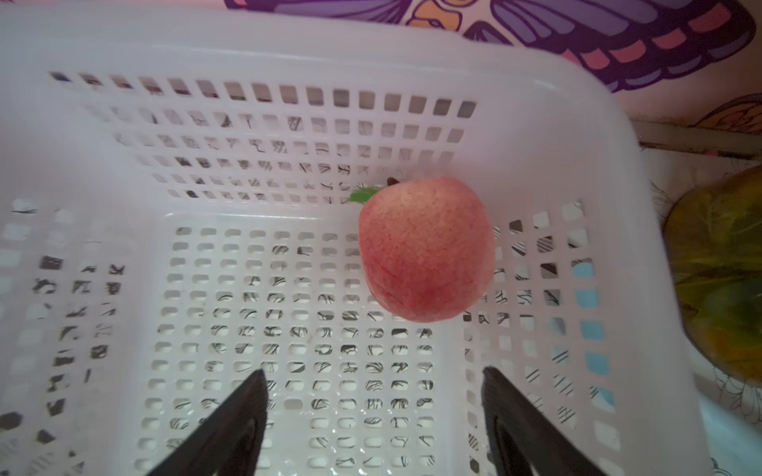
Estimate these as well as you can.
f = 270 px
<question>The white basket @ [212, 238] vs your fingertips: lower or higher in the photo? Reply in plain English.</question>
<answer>The white basket @ [212, 238] is higher in the photo.</answer>
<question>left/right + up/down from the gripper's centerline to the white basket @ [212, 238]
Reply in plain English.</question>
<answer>Slide 0.109 m to the left and 0.005 m up.</answer>
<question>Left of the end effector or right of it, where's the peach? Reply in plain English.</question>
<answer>Confirmed: right.</answer>
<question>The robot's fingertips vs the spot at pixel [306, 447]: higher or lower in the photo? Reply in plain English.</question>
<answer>The robot's fingertips are higher in the photo.</answer>
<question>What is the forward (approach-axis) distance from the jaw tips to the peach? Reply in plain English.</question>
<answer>0.036 m in the pointing direction.</answer>
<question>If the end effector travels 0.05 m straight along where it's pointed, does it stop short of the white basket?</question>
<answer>Yep.</answer>
